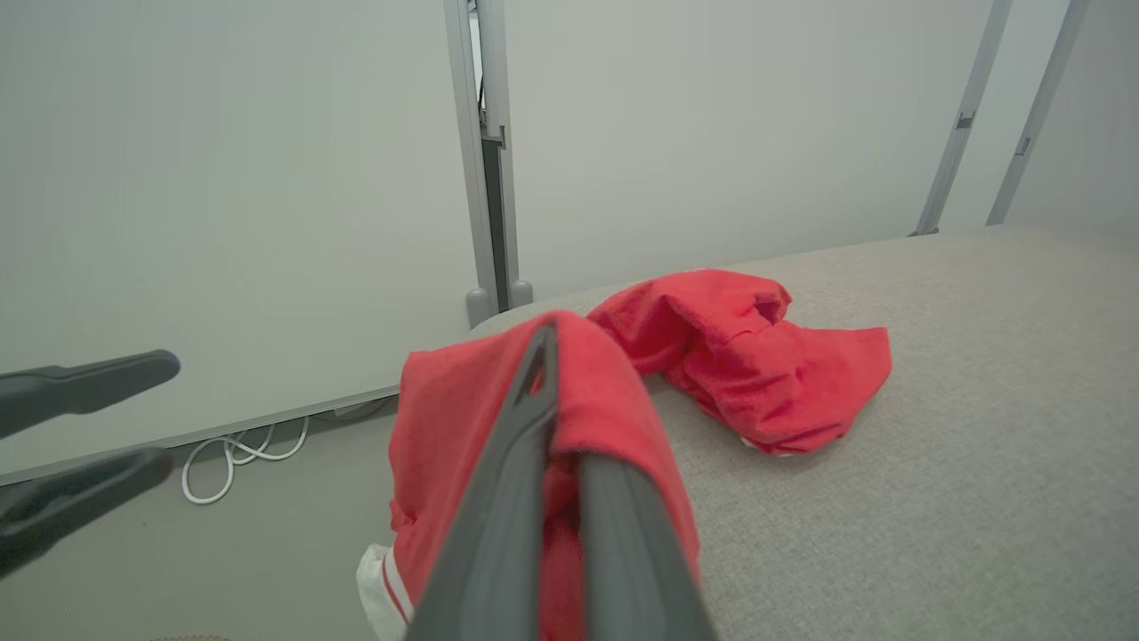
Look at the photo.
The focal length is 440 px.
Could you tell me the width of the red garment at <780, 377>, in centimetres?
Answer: approx. 9.8cm
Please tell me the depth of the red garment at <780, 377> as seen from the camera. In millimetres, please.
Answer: approx. 237mm
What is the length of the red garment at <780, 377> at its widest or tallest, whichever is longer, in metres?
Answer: approx. 0.161m
